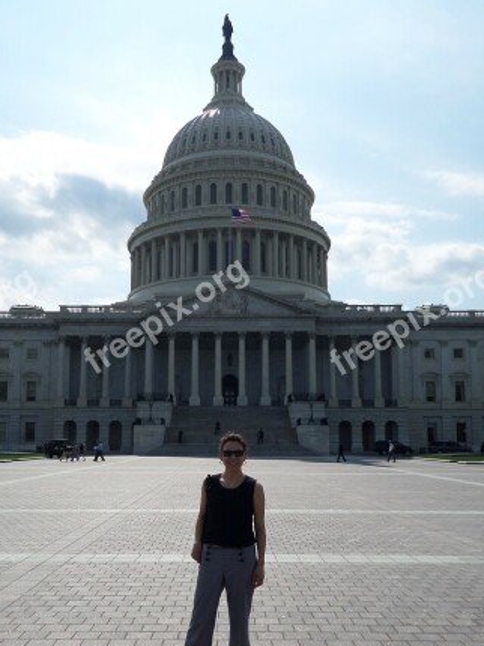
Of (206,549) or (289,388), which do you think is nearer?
(206,549)

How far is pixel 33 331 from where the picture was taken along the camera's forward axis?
7621cm

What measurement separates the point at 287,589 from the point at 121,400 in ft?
214

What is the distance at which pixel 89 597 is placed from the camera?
7.88 meters

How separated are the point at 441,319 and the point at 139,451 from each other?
39663mm

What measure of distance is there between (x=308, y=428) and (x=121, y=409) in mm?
22469

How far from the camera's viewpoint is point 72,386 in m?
75.4

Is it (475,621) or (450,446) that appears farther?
(450,446)

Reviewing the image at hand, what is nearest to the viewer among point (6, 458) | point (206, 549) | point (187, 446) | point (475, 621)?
point (206, 549)

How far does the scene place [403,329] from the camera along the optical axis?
76375 mm

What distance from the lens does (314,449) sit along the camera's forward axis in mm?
57419

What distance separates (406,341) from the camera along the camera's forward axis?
77109mm

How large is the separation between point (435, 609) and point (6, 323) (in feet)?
245

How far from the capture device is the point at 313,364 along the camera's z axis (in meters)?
71.8

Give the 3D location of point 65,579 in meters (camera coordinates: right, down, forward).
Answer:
(-2.44, 3.55, 8.79)

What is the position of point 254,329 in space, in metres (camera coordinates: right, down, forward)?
(1.36, 0.78, 71.50)

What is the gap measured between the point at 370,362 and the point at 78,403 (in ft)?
111

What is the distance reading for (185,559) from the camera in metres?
10.1

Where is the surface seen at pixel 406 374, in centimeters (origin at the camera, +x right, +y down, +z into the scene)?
(1895, 605, 7681)

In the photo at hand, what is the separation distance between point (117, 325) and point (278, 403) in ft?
65.8

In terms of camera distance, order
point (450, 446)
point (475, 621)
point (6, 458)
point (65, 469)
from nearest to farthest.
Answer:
1. point (475, 621)
2. point (65, 469)
3. point (6, 458)
4. point (450, 446)

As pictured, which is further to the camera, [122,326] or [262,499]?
[122,326]

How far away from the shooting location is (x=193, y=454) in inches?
2073
